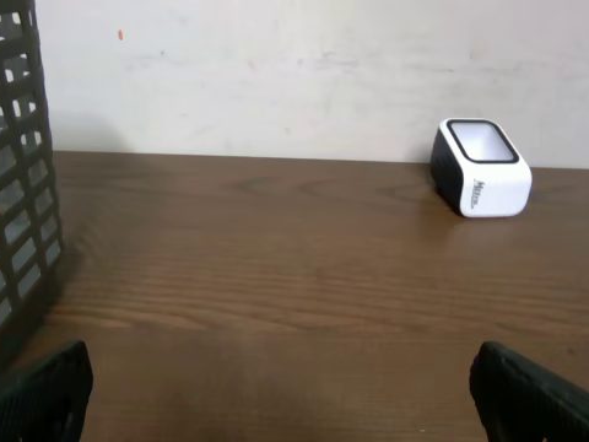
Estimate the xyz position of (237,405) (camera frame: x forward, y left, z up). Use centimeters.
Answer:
(26.1, 3.8, -12.2)

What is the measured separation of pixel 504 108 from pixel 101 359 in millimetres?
601

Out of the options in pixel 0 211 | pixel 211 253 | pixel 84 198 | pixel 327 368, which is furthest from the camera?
pixel 84 198

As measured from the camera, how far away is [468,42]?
0.539 meters

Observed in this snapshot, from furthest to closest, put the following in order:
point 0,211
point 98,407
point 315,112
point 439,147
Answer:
point 315,112 > point 439,147 > point 98,407 > point 0,211

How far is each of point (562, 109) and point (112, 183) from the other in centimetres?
64.8

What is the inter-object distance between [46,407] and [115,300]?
27.8 cm

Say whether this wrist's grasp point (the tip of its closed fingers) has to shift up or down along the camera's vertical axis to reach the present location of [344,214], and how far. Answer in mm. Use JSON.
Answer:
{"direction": "up", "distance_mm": 42}

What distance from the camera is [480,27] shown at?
53.0 cm

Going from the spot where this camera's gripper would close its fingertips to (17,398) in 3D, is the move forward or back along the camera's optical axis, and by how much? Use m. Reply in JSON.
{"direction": "back", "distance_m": 0.024}

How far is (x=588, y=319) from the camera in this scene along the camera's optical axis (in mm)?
352

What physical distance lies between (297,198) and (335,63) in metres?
0.197

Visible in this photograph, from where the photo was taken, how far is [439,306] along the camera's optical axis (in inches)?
13.99

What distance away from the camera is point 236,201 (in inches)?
19.44

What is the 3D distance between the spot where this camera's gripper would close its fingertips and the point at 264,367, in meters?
0.207

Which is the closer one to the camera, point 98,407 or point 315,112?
point 98,407

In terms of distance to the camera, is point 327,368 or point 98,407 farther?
point 327,368

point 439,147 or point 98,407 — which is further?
point 439,147

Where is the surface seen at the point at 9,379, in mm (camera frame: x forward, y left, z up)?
(70, 52, -29)

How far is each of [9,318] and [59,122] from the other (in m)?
0.412

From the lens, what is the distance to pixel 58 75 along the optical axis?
0.538 metres

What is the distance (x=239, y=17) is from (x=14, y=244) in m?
0.398

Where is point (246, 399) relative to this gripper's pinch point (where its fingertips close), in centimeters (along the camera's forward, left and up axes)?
(17.0, 2.8, -8.6)

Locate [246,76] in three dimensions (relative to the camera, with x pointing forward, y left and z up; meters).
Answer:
(0.549, 0.068, 0.199)

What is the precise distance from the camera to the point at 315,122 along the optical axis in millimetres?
587

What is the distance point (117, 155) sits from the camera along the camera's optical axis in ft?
1.955

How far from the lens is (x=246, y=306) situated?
1.119ft
